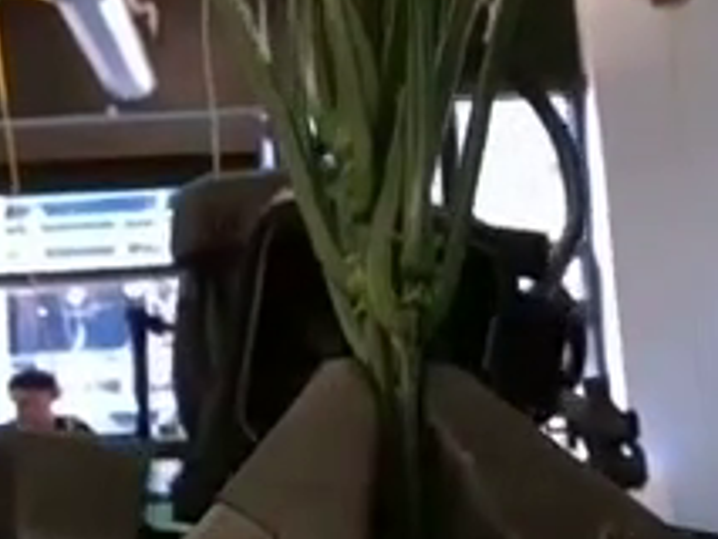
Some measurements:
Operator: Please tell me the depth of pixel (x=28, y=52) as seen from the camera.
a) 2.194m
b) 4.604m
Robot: b)
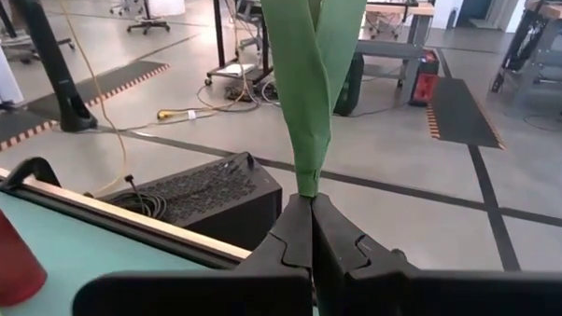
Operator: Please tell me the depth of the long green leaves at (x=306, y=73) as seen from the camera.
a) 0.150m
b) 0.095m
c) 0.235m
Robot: b)
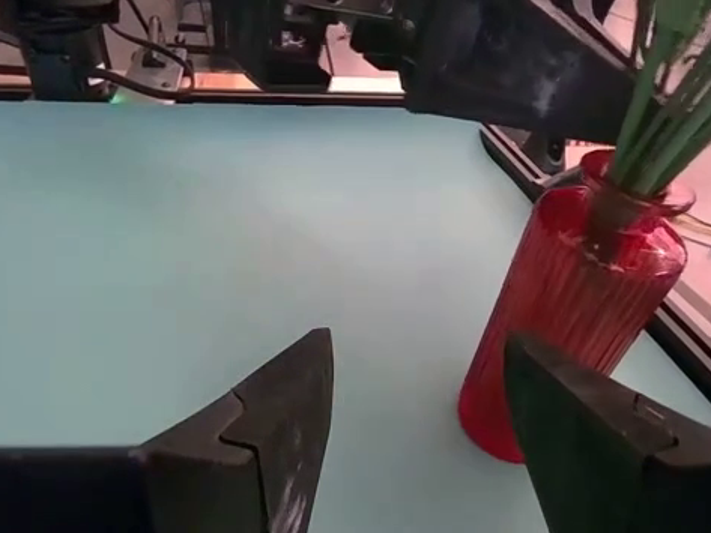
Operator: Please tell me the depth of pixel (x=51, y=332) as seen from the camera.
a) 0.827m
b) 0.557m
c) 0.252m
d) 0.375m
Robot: c)
